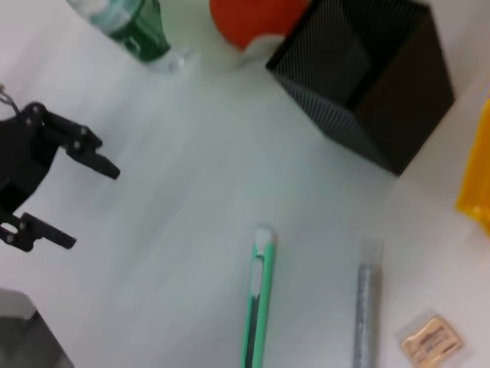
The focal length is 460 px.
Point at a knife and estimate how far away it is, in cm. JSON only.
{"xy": [259, 300], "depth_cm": 35.7}
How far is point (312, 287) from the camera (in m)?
0.342
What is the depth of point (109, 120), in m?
0.512
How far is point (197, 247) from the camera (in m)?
0.402
